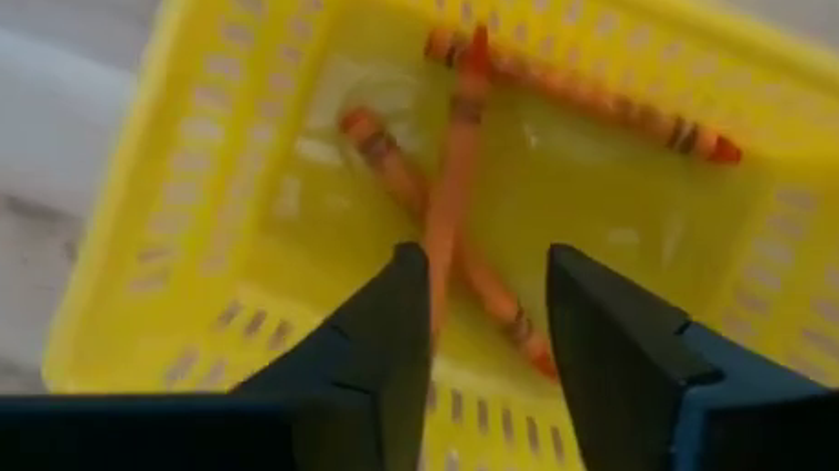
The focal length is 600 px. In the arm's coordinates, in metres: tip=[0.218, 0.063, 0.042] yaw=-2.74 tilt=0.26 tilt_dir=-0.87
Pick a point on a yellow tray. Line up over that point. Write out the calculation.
Yellow tray: at (174, 278)
Where the gripper would land: (494, 214)
Gap right in the image ≈ -0.073 m
Gap up in the image ≈ -0.010 m
Image right, in the arm's axes = (cos(yaw), sin(yaw)) = (cos(-2.74), sin(-2.74)) = (-0.920, -0.391)
Image up, in the arm's axes = (-sin(yaw), cos(yaw)) = (0.391, -0.920)
Move = gap right × image right + gap up × image up = -0.073 × (-0.920, -0.391) + (-0.010) × (0.391, -0.920) = (0.063, 0.038) m
Goal = tip + move = (0.218, 0.063) + (0.063, 0.038) = (0.281, 0.101) m
Length of the move = √(0.063² + 0.038²) = 0.074 m
Lined up before moving (within 0.02 m)? 0.074 ≥ 0.02, so no
